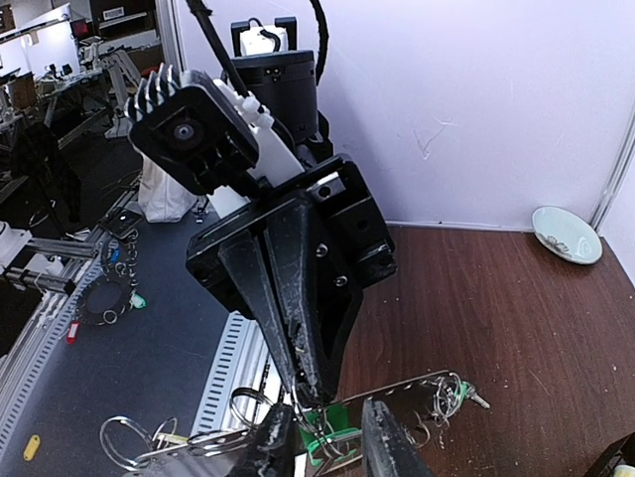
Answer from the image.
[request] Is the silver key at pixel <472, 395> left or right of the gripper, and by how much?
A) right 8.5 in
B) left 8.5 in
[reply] A)
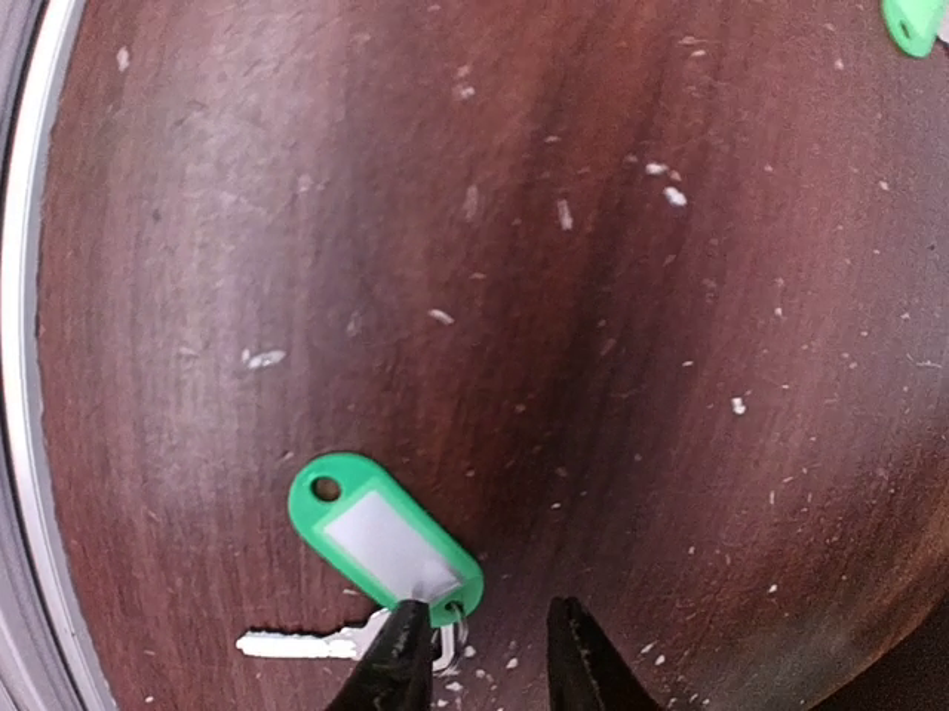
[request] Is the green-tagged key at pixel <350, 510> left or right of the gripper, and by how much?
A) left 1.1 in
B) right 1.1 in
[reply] A)
